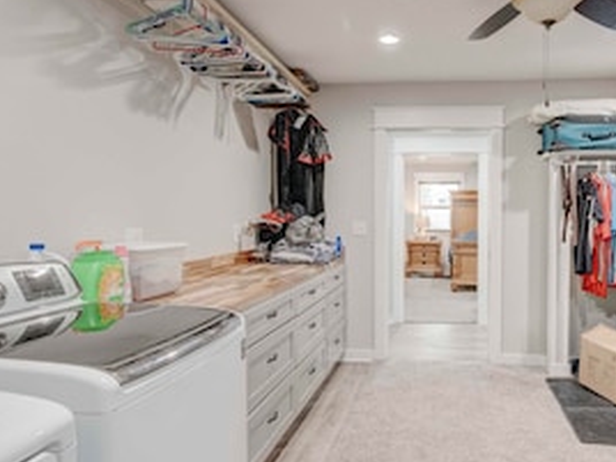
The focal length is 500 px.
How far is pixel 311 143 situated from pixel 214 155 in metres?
1.02

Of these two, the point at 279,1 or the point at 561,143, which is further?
the point at 561,143

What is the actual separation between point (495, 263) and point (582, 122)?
4.26ft

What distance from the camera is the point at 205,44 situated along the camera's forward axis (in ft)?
7.58

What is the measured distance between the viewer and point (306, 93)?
4.03m

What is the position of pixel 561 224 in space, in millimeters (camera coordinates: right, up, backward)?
(1969, 54, -3481)

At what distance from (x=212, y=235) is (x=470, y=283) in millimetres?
5501

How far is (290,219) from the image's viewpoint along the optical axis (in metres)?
3.84

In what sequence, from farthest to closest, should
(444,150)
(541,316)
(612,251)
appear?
(444,150), (541,316), (612,251)

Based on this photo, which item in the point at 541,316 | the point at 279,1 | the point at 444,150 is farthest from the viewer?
the point at 444,150

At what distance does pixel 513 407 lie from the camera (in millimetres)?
2998

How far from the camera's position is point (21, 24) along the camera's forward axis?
6.04 feet

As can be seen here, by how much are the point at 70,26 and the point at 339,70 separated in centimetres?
212

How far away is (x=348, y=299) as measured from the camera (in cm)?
428

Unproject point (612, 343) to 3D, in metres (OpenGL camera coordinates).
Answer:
(2.10, -0.77, -3.06)

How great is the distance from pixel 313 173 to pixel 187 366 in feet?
10.1

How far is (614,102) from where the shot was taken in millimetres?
3080

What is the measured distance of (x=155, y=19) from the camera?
210 cm

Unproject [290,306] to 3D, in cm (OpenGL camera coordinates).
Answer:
(-5, -40, -271)

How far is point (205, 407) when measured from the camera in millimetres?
1287

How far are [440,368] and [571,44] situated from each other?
2.58 m

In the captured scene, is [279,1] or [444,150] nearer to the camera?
[279,1]

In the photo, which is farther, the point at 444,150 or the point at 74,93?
the point at 444,150
